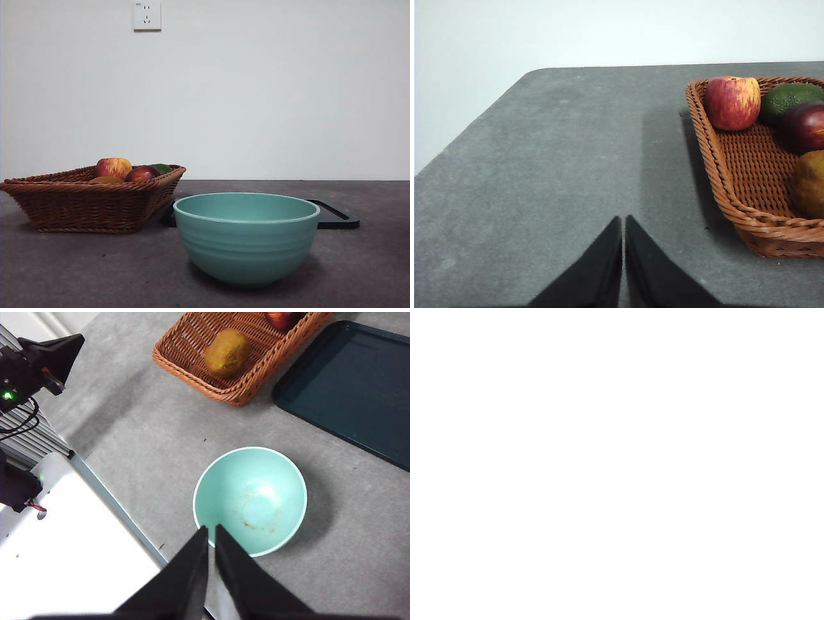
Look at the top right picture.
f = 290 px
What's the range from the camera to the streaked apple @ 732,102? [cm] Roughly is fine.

36 centimetres

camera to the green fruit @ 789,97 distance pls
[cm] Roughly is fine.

37 centimetres

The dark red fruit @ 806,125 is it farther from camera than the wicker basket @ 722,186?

yep

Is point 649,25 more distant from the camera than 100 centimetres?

nope

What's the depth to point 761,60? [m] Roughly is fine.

0.70 metres

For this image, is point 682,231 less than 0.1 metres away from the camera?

nope

